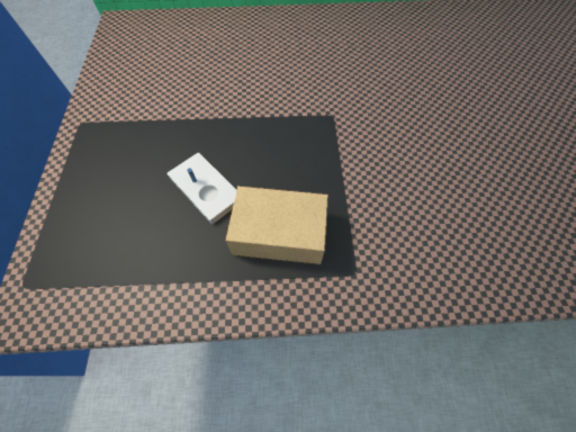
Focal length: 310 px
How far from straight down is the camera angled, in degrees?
27°.
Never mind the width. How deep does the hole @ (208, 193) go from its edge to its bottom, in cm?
1.3cm.
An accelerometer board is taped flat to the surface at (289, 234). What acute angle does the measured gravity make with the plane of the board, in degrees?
90°.
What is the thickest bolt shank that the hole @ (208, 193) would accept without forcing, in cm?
3.1cm.
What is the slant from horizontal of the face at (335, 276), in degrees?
5°.
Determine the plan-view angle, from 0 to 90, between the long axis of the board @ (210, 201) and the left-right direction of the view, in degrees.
47°.
